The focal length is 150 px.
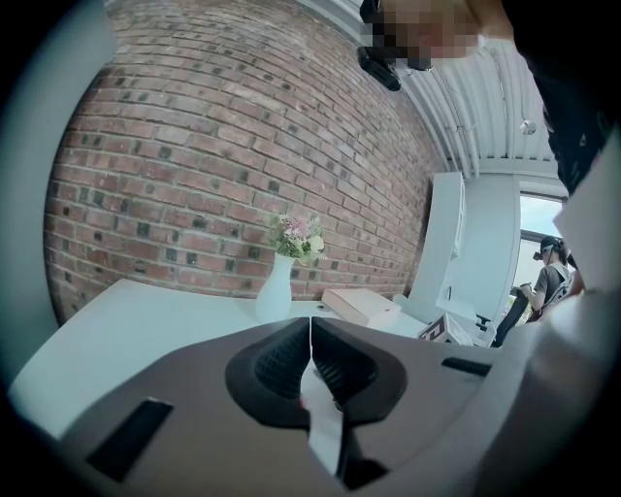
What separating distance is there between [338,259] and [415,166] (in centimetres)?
109.5

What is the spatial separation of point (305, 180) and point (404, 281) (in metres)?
1.245

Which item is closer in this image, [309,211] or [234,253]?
[234,253]

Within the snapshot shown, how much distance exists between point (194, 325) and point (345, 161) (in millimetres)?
814

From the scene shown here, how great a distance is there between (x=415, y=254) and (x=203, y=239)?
1.580m

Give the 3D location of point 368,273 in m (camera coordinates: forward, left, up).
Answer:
(0.851, -0.358, -0.169)

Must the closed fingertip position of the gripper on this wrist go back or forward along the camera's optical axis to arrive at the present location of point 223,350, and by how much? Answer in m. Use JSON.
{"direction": "back", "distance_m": 0.057}

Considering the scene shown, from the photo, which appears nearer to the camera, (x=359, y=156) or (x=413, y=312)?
(x=359, y=156)

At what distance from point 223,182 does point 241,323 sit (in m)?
0.425

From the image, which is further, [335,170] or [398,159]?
[398,159]

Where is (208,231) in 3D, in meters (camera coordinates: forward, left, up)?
(0.407, 0.316, 0.044)

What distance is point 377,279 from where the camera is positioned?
36.49 inches

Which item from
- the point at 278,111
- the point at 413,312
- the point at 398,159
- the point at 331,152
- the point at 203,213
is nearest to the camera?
the point at 203,213

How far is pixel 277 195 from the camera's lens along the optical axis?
19.56 inches

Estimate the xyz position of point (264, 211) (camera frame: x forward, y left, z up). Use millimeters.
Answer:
(485, 154, 118)

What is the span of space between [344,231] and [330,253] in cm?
13.0

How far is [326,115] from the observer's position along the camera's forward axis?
0.525 metres

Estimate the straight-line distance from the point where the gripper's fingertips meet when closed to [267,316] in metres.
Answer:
0.336

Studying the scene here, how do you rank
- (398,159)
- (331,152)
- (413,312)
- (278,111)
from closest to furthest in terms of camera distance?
(278,111)
(331,152)
(398,159)
(413,312)

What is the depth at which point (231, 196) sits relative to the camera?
42.2 cm

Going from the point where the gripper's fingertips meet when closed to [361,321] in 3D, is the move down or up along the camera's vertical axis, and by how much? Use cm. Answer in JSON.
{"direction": "down", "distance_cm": 21.8}

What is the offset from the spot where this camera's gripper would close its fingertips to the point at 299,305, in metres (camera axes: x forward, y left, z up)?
(0.457, 0.048, -0.188)

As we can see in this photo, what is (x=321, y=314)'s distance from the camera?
0.531m

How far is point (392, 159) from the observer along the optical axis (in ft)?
2.640

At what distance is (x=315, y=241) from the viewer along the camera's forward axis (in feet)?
1.235

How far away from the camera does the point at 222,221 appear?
0.425 meters

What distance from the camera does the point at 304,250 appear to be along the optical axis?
0.379 metres
